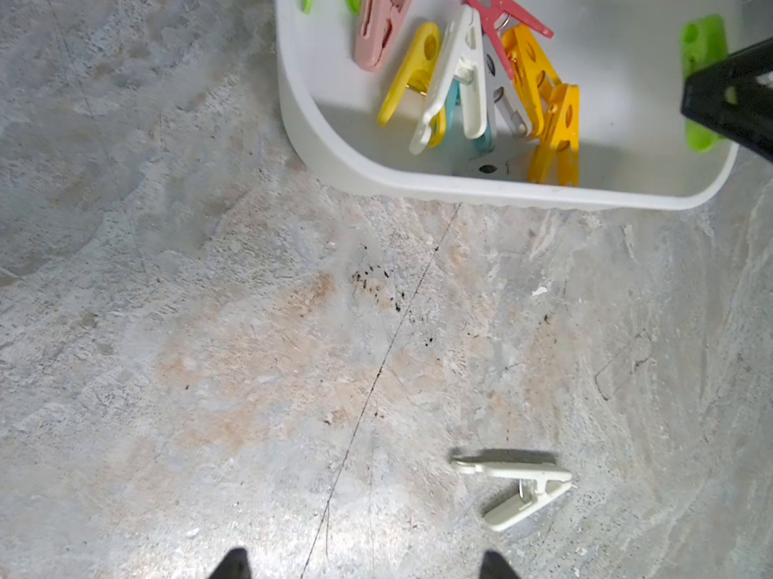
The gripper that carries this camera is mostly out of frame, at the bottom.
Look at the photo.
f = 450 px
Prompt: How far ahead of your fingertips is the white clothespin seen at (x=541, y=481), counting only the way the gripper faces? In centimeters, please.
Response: 12.7 cm forward.

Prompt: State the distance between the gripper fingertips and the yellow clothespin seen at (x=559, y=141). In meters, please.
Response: I'd put it at 0.247 m.

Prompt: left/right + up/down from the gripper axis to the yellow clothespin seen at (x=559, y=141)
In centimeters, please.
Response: Move 11.3 cm right and 5.1 cm up.

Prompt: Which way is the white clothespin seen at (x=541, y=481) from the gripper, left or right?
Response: Looks like right.

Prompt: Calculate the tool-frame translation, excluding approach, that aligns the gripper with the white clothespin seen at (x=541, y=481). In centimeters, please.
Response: The gripper should go 10.2 cm right and 11.1 cm down.

